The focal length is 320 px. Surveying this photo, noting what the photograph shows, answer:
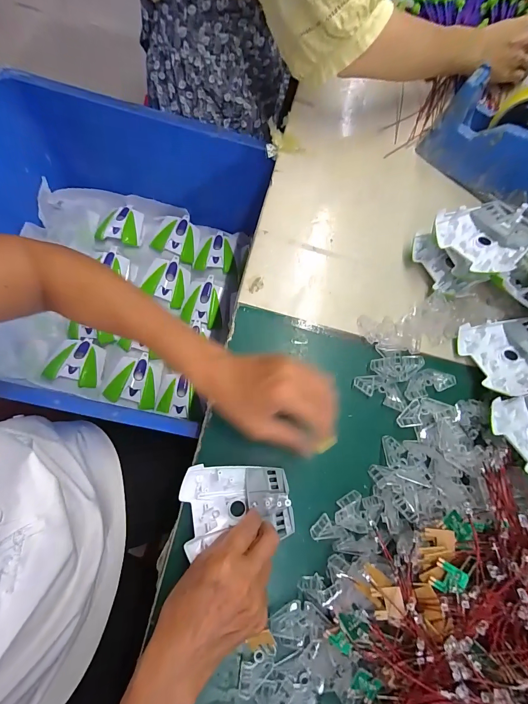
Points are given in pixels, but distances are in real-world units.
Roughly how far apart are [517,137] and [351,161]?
0.200 metres

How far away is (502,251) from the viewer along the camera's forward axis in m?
0.392

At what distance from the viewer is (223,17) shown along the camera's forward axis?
0.498 m

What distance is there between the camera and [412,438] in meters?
0.361

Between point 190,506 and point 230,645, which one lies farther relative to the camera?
point 190,506

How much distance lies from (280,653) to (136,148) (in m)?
0.770

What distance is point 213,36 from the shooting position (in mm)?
518

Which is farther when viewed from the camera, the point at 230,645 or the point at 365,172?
the point at 365,172

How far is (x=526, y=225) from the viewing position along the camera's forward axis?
399 millimetres

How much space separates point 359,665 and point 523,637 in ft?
0.468

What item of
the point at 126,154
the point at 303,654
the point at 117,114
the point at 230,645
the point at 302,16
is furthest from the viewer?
the point at 126,154

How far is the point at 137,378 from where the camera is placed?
0.587 metres

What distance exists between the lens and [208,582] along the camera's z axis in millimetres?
234

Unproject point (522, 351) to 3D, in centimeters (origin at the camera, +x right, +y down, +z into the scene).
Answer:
(32.1, 0.2, 39.7)

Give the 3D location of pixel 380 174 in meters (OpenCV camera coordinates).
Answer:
(0.172, -0.260, 0.488)

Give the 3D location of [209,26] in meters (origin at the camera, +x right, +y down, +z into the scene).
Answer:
(-0.083, -0.488, 0.505)

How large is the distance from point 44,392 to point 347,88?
23.73 inches

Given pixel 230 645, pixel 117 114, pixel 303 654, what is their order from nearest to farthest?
pixel 230 645 < pixel 303 654 < pixel 117 114

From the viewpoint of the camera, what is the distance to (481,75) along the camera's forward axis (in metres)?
0.426

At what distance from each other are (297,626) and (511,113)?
26.13 inches

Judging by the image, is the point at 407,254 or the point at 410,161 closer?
the point at 407,254

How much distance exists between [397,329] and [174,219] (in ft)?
1.744

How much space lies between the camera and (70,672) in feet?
1.150
